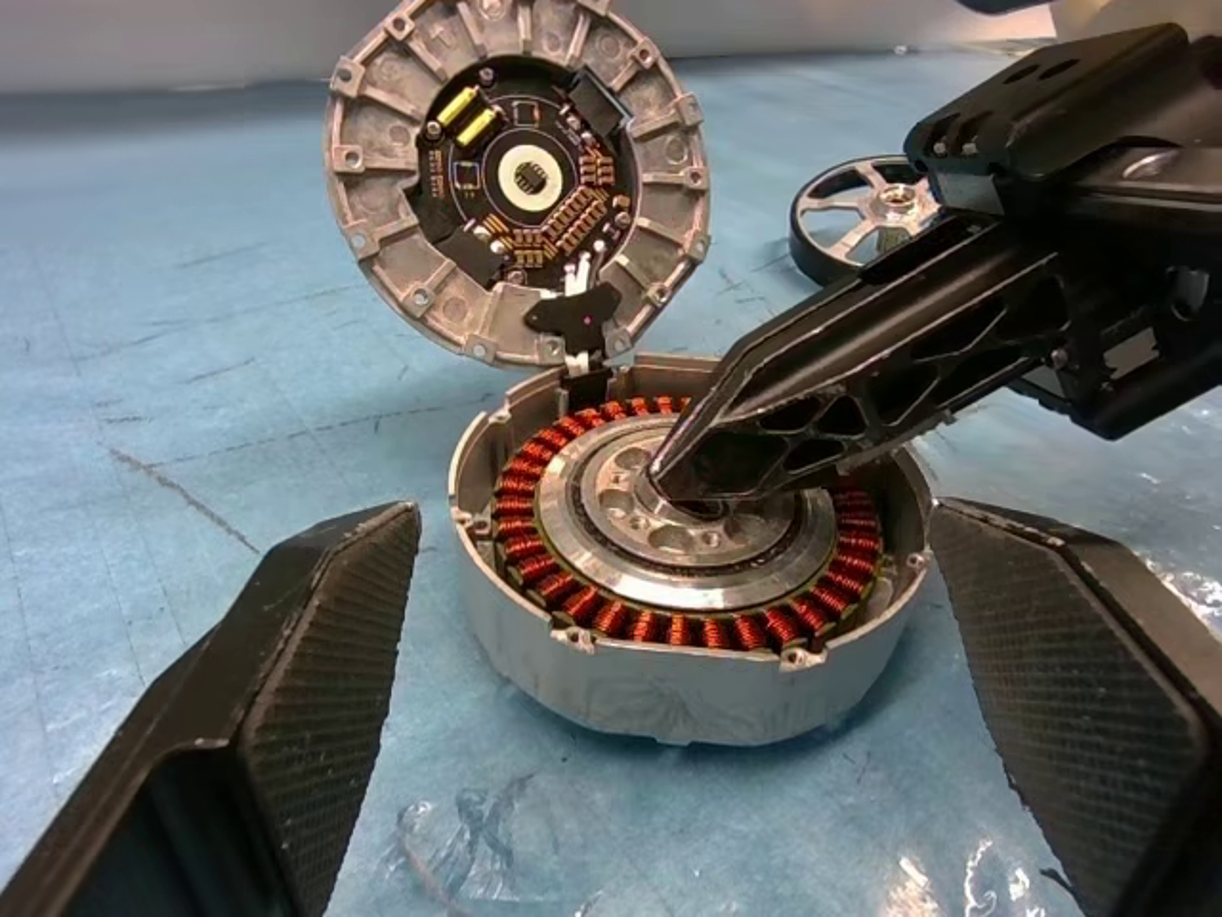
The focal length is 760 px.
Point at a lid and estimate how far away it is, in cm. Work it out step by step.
Location: (516, 144)
Edge pixels: (329, 183), (707, 183)
Size in the image = 707 − 329 = 378 px
Actual size ≈ 8.9 cm
Distance = focal length × actual size ÷ size in the image = 760 × 8.9 ÷ 378 = 17.9 cm
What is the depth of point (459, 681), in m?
0.147
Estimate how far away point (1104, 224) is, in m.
0.106
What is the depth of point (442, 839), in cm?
12.3
